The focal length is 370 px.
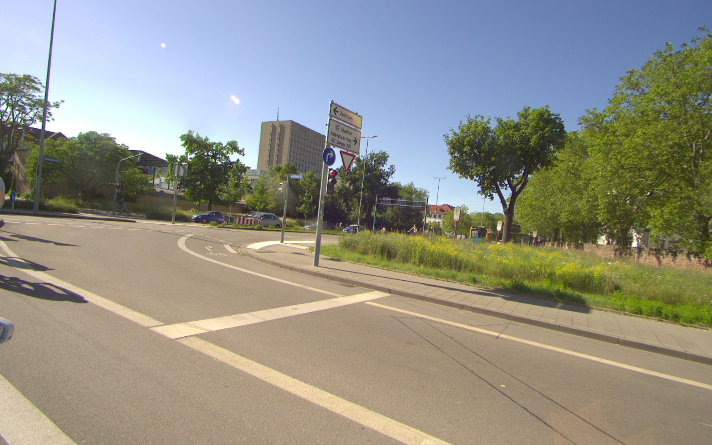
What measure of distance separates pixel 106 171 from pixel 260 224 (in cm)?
1878

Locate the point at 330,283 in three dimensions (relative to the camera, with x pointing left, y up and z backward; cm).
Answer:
(76, -134, -1009)

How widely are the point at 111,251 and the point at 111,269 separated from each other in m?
2.99

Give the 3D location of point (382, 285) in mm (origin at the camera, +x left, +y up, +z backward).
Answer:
(-668, -1402, -10006)

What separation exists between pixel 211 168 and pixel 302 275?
45116 mm

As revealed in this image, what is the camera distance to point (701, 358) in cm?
648

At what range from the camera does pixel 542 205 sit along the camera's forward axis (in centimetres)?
5243

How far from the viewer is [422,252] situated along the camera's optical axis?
1440 centimetres

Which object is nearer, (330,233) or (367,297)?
(367,297)

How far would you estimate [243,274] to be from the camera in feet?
32.0

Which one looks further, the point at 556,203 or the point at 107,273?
the point at 556,203

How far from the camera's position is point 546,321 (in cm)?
792

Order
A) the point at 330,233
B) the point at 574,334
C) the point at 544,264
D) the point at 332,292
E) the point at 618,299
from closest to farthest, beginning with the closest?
the point at 574,334 < the point at 332,292 < the point at 618,299 < the point at 544,264 < the point at 330,233

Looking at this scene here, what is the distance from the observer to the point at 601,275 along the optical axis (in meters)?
11.5

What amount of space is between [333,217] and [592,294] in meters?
69.6

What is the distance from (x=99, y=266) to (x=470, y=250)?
1390 centimetres

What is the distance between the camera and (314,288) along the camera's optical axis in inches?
350

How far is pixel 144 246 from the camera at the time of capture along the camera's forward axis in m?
12.8

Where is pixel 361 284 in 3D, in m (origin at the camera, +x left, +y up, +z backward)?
(-0.11, -1.40, -10.12)

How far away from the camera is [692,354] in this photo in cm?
656

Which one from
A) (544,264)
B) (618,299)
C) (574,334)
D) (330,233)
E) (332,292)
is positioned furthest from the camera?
(330,233)

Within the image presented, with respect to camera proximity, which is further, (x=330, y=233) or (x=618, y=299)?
(x=330, y=233)

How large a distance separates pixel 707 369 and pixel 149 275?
34.9 feet
